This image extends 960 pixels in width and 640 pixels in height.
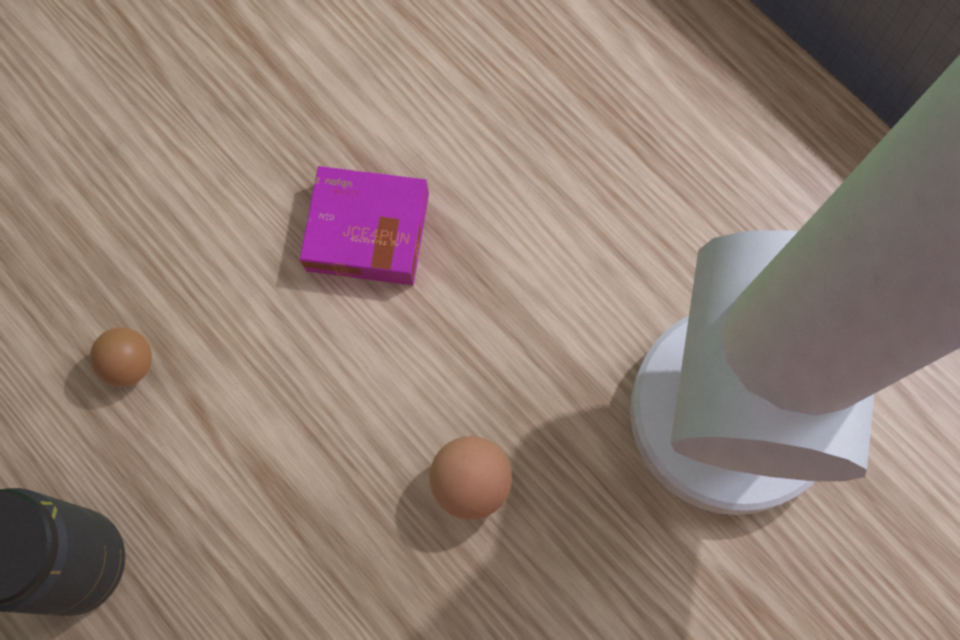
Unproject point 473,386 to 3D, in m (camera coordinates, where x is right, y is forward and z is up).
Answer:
(-0.005, 0.852, -0.048)

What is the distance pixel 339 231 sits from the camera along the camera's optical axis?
85.5cm

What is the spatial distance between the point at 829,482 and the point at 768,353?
28.6 cm

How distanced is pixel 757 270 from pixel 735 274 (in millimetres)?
13

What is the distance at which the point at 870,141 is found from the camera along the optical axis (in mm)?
892

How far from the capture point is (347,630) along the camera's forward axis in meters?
0.81

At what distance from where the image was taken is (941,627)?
0.80 meters

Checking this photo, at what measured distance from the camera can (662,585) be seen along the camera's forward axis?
810 millimetres

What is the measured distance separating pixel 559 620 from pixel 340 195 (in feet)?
1.12

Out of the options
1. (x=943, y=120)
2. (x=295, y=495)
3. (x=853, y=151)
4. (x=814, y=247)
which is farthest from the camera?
(x=853, y=151)

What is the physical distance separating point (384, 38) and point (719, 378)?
0.44 meters

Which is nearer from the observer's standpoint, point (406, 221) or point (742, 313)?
point (742, 313)

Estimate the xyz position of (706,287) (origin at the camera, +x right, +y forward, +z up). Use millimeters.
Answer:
(129, 670, 19)

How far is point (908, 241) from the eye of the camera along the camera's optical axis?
1.337ft

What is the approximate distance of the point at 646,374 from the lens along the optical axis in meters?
0.81

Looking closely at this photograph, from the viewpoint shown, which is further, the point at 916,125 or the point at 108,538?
the point at 108,538

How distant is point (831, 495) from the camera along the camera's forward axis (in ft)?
2.70

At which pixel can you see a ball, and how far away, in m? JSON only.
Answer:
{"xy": [120, 357], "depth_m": 0.824}
